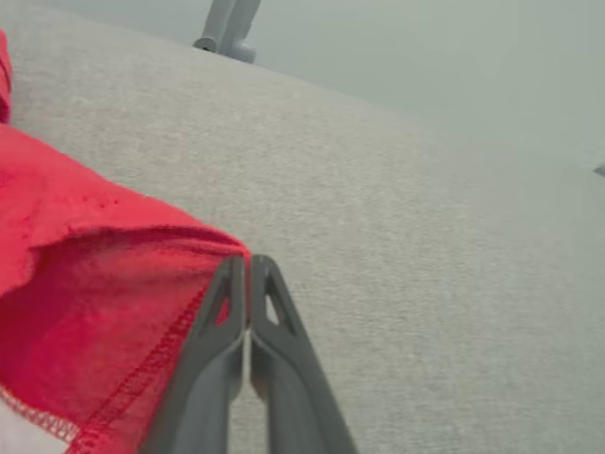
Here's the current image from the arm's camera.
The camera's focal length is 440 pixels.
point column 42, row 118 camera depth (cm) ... 19.9
